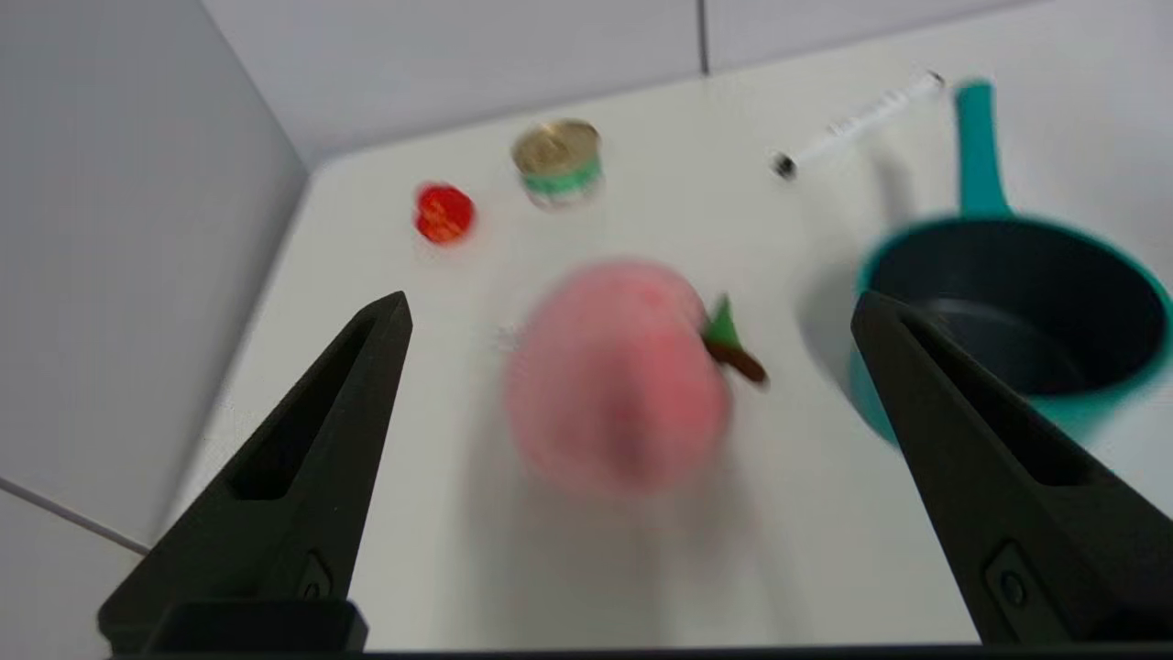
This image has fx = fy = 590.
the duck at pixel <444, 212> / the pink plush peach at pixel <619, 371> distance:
0.250 m
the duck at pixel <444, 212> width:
0.042 m
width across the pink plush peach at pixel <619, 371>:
0.090 m
